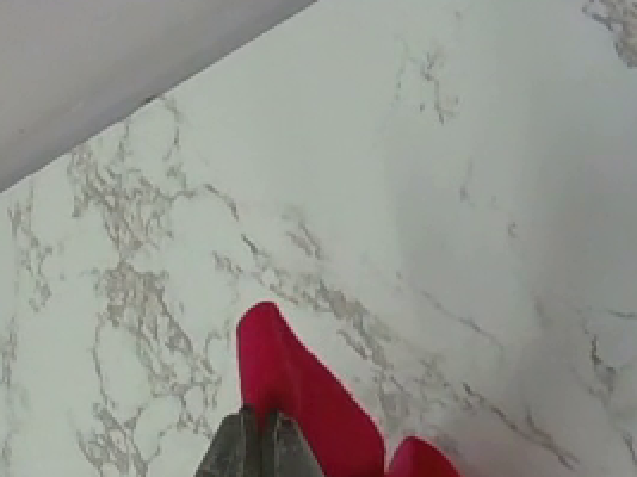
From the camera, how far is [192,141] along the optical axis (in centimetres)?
28.3

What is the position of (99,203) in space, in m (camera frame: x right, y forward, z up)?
(-0.073, 0.307, 0.011)

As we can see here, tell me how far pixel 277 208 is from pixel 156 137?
5.7cm

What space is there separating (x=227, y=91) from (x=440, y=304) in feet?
0.313

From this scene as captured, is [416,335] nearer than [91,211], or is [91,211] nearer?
[416,335]

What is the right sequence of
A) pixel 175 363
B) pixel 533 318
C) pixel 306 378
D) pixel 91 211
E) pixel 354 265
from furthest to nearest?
pixel 91 211, pixel 175 363, pixel 354 265, pixel 533 318, pixel 306 378

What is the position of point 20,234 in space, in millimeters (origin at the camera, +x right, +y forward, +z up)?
(-107, 332, 1)

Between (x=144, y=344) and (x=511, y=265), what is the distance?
124 millimetres

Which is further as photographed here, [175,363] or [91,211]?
[91,211]

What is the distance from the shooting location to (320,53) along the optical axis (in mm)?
256

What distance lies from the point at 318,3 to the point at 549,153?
0.083m

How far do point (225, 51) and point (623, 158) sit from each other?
0.127 meters

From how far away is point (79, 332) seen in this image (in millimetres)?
306

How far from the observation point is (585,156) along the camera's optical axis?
208mm

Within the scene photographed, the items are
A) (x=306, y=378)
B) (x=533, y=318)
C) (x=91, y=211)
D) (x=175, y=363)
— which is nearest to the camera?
(x=306, y=378)

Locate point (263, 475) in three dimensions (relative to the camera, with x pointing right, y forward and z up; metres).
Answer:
(-0.007, 0.113, -0.029)

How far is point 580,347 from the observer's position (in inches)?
7.99

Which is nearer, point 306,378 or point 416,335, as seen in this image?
point 306,378

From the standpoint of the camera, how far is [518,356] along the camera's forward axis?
211mm

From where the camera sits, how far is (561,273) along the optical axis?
8.18 inches

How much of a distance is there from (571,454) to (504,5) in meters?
0.104

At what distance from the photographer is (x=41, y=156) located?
33.2cm

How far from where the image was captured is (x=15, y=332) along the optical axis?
0.328 metres
